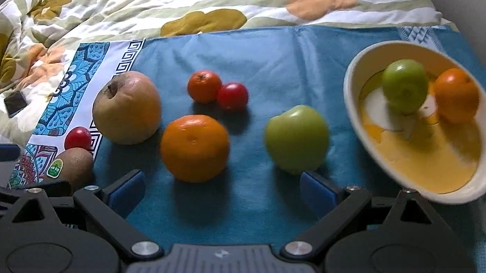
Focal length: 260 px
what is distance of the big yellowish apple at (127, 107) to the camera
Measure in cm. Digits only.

21.9

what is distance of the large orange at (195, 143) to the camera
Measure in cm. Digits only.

19.9

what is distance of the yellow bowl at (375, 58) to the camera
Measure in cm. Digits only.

25.0

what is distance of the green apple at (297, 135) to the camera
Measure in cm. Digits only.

18.7

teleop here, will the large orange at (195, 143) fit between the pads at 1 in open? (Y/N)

N

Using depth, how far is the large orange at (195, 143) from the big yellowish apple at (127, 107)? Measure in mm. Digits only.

72

